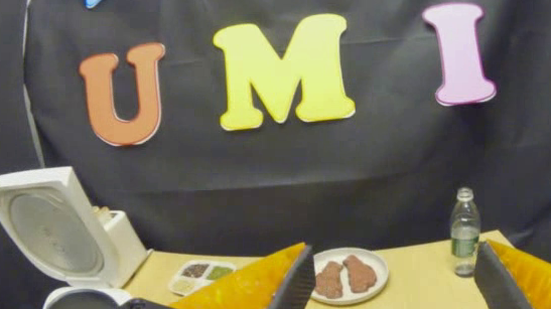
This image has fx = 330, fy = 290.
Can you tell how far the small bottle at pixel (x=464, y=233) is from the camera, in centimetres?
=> 52.7 cm
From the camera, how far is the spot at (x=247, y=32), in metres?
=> 0.802 m
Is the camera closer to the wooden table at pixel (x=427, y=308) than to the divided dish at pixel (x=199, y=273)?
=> yes
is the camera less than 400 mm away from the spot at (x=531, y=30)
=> no
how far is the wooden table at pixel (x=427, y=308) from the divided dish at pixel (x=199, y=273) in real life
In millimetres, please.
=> 540 mm
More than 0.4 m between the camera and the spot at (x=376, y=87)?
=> yes
